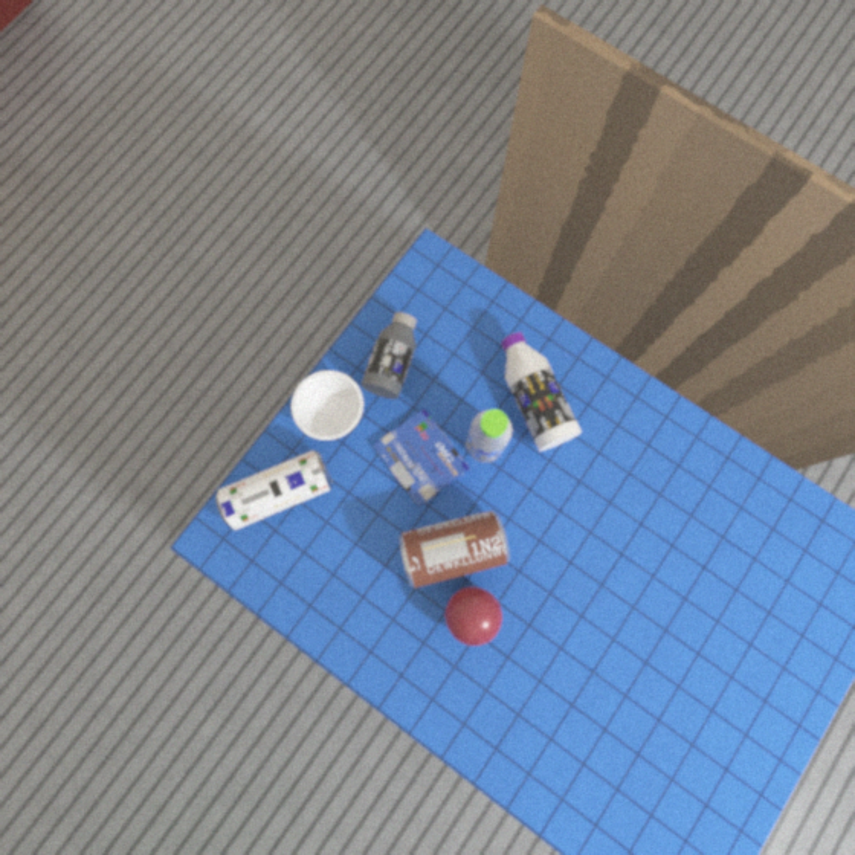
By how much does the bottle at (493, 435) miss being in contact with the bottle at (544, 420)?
31 millimetres
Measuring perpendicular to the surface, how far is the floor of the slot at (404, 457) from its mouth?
3 millimetres
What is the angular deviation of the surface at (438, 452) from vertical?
89°
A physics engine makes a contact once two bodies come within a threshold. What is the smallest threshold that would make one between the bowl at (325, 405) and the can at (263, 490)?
14 millimetres
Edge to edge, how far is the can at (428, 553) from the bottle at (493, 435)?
65 millimetres
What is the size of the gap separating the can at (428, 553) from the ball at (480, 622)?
15 millimetres
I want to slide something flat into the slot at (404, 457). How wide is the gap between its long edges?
17 millimetres
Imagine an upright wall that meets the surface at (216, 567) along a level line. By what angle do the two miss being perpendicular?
0°
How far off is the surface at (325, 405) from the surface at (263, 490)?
143 millimetres
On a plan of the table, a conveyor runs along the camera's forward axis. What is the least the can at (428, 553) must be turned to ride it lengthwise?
75°
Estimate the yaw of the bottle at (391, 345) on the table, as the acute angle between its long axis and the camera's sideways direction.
72°
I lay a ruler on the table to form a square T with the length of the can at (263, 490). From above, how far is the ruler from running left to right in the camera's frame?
66°
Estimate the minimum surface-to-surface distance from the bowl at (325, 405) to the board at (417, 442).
37 millimetres
